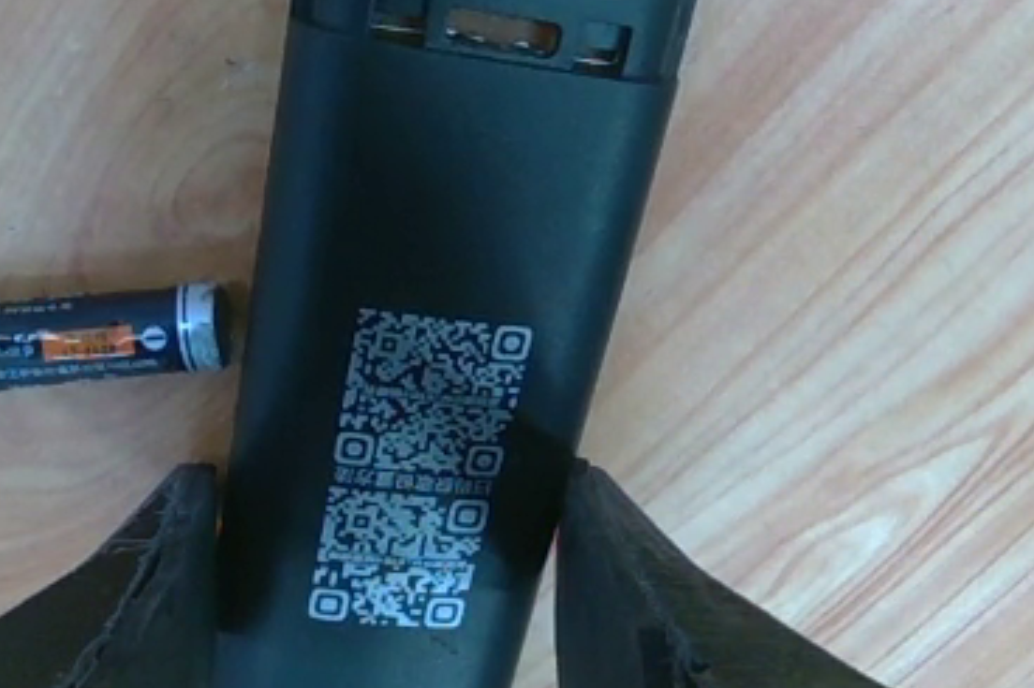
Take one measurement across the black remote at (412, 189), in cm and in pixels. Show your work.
Actual size: about 3.9 cm
Edge pixels: (266, 169), (639, 222)
Size in pixels = sqrt((639 - 266)^2 + (222 - 169)^2) = 377 px
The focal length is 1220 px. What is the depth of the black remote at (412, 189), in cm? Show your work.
Distance from the camera = focal length * actual size / size in pixels = 1220 * 3.9 / 377 = 12.6 cm
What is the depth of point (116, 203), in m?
0.14
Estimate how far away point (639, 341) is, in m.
0.14
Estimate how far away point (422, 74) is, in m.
0.12
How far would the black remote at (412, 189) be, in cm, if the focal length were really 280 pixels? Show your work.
Distance from the camera = focal length * actual size / size in pixels = 280 * 3.9 / 377 = 2.9 cm
